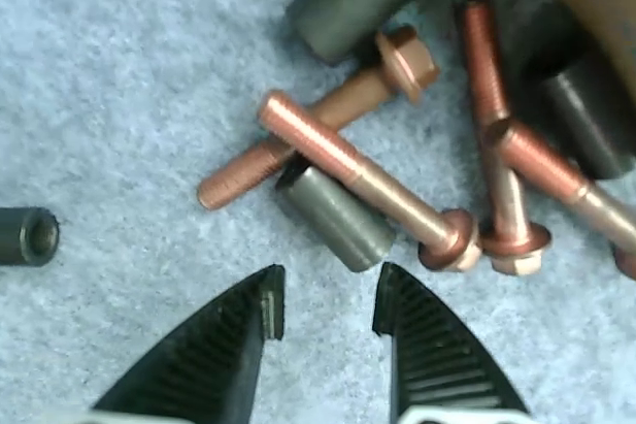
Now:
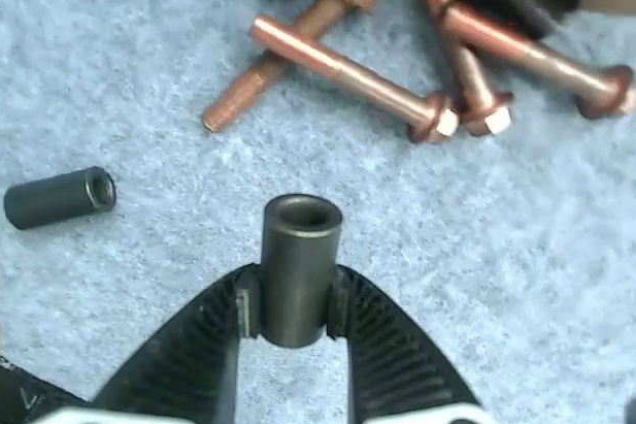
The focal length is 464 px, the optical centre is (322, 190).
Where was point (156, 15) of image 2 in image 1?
[146, 46]
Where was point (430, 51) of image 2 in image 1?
[467, 159]
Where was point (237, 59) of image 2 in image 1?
[240, 120]
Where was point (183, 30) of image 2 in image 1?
[179, 71]
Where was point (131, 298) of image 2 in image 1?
[52, 353]
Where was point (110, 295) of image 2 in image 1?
[27, 345]
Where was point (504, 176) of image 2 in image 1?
[513, 309]
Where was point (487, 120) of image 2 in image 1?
[517, 262]
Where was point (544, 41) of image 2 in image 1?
[598, 177]
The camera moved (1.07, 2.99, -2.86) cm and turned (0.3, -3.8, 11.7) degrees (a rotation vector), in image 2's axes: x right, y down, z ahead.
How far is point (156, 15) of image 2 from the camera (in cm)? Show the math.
In image 1: (146, 46)
Lens distortion: small
With the camera's turn undone = (146, 46) rotated by (-0.3, 3.8, -11.7) degrees = (156, 87)
Shift in y = 87 - 15 = 72 px
Pixels from centre = 87 - 190 = -103 px
Depth = (focal length * move down - pixels from centre * move ahead) / shift = (464 * 2.99 - (-103) * (-2.86)) / 72 = (1387.36 - 294.58) / 72 = 1092.78 / 72 = 15.2 cm
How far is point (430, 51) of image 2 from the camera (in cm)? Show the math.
In image 1: (467, 159)
Lens distortion: small
With the camera's turn undone = (467, 159) rotated by (-0.3, 3.8, -11.7) degrees = (492, 128)
Shift in y = 128 - 51 = 77 px
Pixels from centre = 128 - 190 = -62 px
Depth = (focal length * move down - pixels from centre * move ahead) / shift = (464 * 2.99 - (-62) * (-2.86)) / 77 = (1387.36 - 177.32) / 77 = 1210.04 / 77 = 15.7 cm
